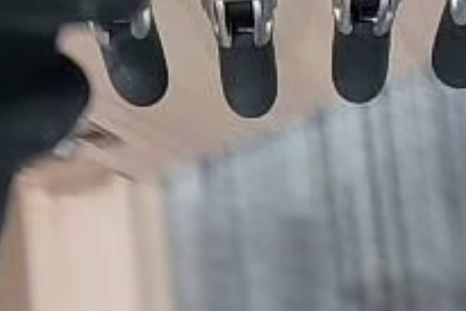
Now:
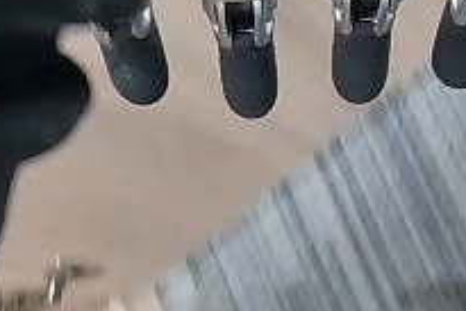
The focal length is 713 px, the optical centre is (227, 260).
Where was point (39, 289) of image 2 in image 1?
hidden
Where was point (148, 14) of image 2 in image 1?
on the gripper
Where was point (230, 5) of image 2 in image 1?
on the gripper
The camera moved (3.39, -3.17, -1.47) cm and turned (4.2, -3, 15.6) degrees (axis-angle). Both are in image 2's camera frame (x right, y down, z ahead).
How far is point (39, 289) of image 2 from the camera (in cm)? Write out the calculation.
Same point in image 1: hidden, so can't triangulate
Depth ≈ 59.4 cm
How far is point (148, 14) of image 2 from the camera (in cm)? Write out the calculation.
Same point in image 1: it moves with the camera, so can't triangulate
Depth ≈ 15.9 cm
